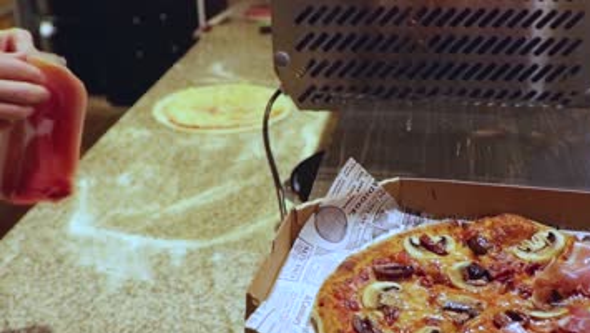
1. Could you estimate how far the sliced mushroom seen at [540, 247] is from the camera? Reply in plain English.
From the viewpoint of this photo, the sliced mushroom seen at [540, 247] is 1.19 m away.
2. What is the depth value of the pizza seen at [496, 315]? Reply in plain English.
From the lens, the pizza seen at [496, 315] is about 1.11 m away.
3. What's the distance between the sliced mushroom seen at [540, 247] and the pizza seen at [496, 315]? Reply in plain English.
The Euclidean distance from the sliced mushroom seen at [540, 247] to the pizza seen at [496, 315] measures 0.12 m.
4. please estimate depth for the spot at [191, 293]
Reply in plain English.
The spot at [191, 293] has a depth from the camera of 1.28 m.
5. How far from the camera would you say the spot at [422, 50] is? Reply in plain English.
The spot at [422, 50] appears at a camera distance of 1.33 m.
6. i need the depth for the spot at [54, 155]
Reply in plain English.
The spot at [54, 155] has a depth from the camera of 1.17 m.
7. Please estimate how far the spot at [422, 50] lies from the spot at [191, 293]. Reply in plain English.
The straight-line distance between the spot at [422, 50] and the spot at [191, 293] is 0.37 m.
